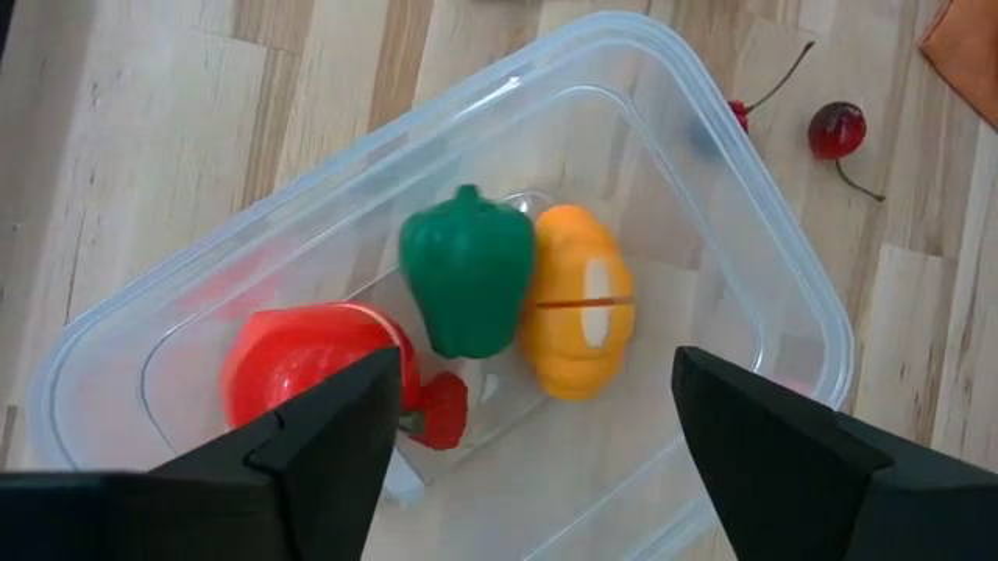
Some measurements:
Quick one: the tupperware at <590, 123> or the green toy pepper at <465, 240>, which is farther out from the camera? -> The tupperware is more distant.
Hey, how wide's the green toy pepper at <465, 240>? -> The green toy pepper at <465, 240>: about 4.2 centimetres.
